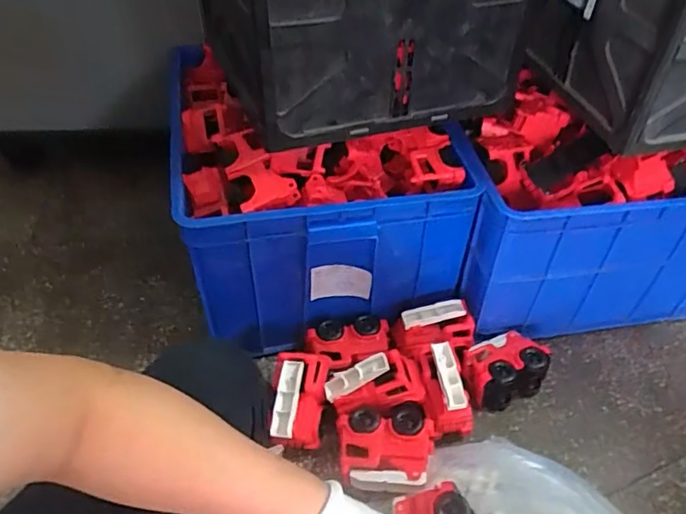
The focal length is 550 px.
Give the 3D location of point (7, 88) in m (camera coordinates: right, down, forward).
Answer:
(-0.801, -0.404, 1.376)

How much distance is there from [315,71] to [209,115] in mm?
349

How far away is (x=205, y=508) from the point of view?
0.41 meters

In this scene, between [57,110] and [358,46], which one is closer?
[358,46]

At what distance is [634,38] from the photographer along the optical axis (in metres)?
0.79

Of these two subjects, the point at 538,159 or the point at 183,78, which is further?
the point at 183,78

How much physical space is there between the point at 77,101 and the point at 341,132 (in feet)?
2.82

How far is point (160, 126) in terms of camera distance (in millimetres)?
1408

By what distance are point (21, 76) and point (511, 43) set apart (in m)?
1.17

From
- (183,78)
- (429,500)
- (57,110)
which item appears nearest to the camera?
(429,500)

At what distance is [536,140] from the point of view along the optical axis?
96.8 centimetres

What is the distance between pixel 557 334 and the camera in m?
1.11

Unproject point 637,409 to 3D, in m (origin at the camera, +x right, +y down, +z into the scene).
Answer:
(0.560, 0.289, 0.996)

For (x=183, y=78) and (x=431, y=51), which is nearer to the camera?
(x=431, y=51)

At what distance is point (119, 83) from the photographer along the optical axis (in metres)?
1.36

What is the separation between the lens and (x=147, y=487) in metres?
0.40

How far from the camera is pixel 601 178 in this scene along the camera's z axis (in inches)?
35.53

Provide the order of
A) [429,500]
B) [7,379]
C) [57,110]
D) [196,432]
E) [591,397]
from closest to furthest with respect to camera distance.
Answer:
1. [7,379]
2. [196,432]
3. [429,500]
4. [591,397]
5. [57,110]

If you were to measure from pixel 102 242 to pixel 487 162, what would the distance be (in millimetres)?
935

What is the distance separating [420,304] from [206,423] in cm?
67.5

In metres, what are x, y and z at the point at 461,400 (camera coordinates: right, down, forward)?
(0.196, 0.237, 0.887)

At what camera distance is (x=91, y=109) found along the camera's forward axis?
1394mm

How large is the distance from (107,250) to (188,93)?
1.410ft
